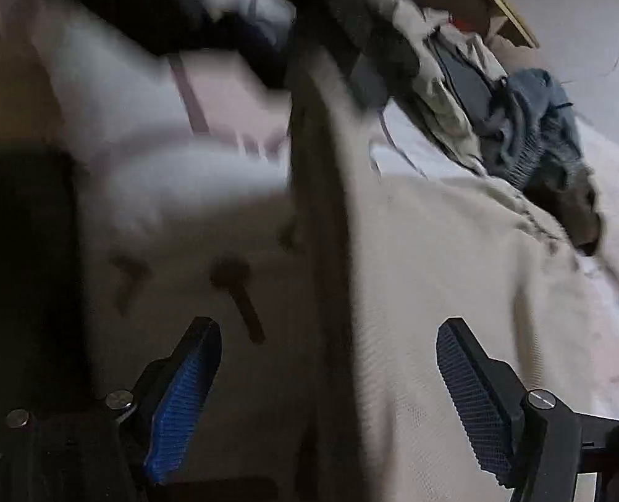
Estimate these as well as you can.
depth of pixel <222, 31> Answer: roughly 10.2 cm
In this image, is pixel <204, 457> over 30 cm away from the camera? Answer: no
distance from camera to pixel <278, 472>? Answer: roughly 11.8 cm
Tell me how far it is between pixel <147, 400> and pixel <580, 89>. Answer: roughly 153.8 cm
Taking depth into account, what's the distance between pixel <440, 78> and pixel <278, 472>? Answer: roughly 52.3 cm
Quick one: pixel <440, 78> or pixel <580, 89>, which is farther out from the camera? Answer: pixel <580, 89>
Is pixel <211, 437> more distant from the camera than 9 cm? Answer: yes
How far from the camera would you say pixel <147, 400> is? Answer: roughly 7.5 cm
